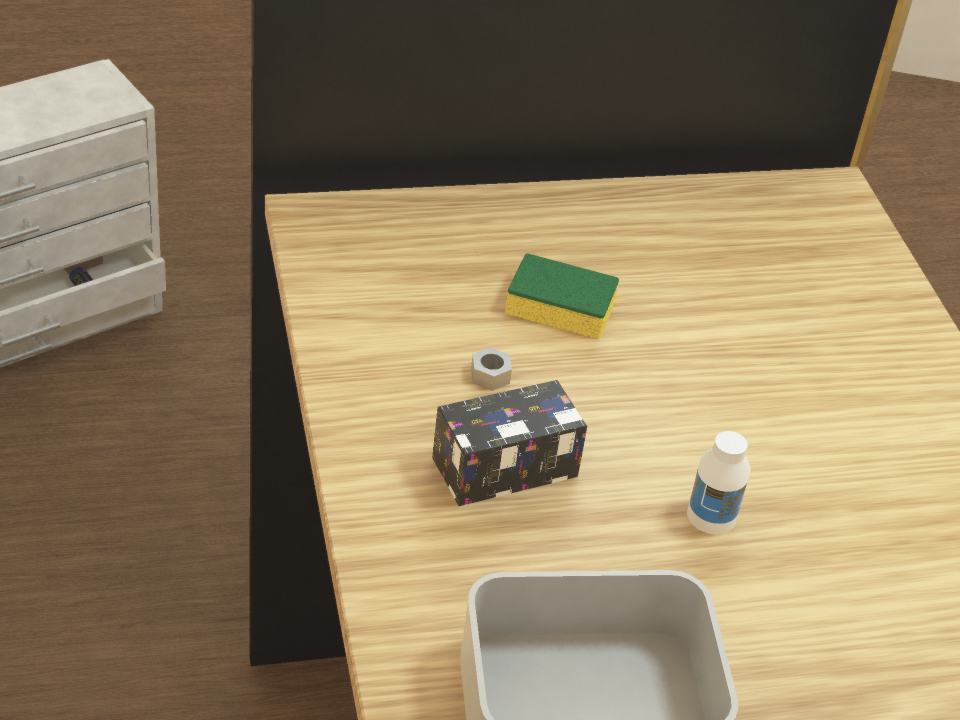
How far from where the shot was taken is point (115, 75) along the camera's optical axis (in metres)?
2.920

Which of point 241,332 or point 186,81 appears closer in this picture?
point 241,332

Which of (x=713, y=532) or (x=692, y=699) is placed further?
(x=713, y=532)

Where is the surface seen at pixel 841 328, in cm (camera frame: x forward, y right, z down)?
(185.4, 39.5, -3.4)

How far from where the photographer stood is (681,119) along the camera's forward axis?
2.035 metres

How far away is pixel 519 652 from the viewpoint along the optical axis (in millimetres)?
1476

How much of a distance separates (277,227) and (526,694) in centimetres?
67.9

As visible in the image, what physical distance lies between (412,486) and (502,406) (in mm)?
115

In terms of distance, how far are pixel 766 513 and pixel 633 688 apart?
10.38 inches

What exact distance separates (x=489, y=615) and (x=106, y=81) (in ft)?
5.658

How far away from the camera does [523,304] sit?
1.800 metres

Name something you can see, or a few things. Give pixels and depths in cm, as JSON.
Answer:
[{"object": "sponge", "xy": [562, 296], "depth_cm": 179.4}, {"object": "bottle", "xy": [720, 484], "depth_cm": 156.3}]

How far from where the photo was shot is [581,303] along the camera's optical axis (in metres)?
1.788

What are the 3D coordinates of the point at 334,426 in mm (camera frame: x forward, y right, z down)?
(1667, -143, 65)

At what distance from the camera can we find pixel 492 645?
4.853 ft

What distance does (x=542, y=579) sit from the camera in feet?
4.735

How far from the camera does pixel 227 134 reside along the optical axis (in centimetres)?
359.7

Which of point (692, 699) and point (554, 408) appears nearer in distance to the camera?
point (692, 699)
